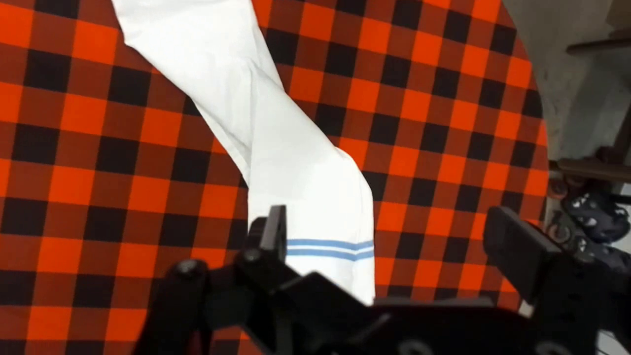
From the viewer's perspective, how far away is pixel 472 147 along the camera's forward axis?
533mm

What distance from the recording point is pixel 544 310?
86 millimetres

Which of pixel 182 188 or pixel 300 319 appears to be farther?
pixel 182 188

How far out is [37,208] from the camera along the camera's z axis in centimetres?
39.3

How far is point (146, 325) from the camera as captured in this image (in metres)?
0.087

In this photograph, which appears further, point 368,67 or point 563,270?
point 368,67

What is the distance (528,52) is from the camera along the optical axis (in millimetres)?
1466

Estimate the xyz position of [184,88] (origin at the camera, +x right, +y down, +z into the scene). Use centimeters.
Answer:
(-14.9, -10.3, 41.2)

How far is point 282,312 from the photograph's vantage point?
0.095 metres

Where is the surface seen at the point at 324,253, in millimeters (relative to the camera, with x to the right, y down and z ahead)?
(12, 99, 474)

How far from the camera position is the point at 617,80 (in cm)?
159.4

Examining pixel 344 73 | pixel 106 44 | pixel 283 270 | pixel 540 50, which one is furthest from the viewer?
pixel 540 50

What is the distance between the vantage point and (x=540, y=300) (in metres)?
0.091

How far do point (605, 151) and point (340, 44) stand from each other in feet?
5.279

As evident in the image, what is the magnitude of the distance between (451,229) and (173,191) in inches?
15.42

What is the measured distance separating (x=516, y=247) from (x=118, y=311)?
1.448 ft

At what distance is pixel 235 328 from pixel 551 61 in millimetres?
1641

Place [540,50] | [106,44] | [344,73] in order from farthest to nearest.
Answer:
[540,50]
[344,73]
[106,44]

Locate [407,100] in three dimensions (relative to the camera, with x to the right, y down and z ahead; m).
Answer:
(0.127, -0.108, 0.499)

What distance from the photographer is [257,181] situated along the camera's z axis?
0.437 metres

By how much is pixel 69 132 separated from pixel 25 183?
0.071 meters

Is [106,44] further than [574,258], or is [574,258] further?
[106,44]

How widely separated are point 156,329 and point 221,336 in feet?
1.377
